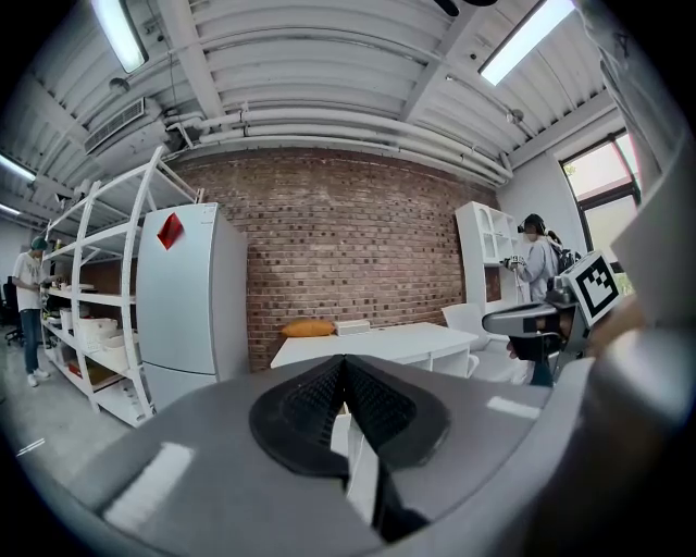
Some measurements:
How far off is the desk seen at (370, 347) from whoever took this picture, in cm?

93.0 centimetres

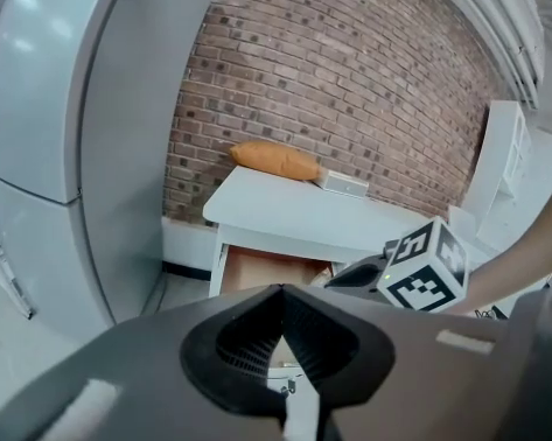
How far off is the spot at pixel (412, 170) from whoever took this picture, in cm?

95.4 centimetres

